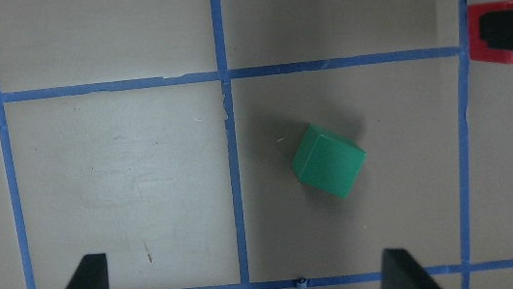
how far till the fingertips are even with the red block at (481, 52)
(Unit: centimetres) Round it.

27

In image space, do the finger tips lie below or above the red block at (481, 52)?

below

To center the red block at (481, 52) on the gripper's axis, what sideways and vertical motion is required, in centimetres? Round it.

24 right and 7 up

